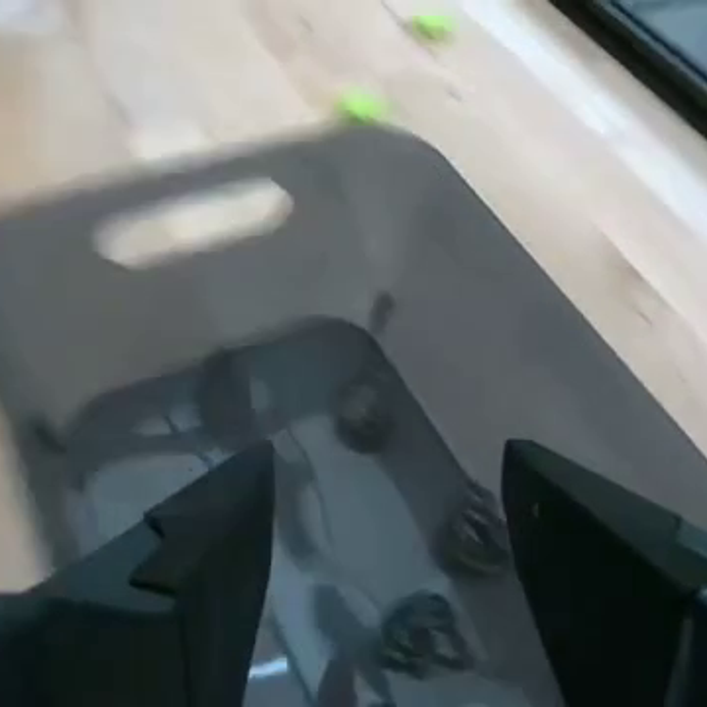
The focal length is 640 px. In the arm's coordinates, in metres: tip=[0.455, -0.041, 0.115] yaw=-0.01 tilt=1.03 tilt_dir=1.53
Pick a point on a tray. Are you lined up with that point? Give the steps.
Tray: at (515, 354)
Spot straight below the gripper: (337, 632)
Error right in the picture ≈ 0.047 m
Error up in the picture ≈ 0.060 m
Picture right, in the arm's axes = (cos(yaw), sin(yaw)) = (cos(-0.01), sin(-0.01)) = (1.000, -0.010)
Picture up, in the arm's axes = (-sin(yaw), cos(yaw)) = (0.010, 1.000)
Move = error right * picture right + error up * picture up = 0.047 * (1.000, -0.010) + 0.060 * (0.010, 1.000) = (0.048, 0.060) m
Target = tip + move = (0.455, -0.041) + (0.048, 0.060) = (0.503, 0.019) m
Length of the move = sqrt(0.048^2 + 0.060^2) = 0.077 m
Lined up (within 0.02 m)? 0.077 >= 0.02, so no
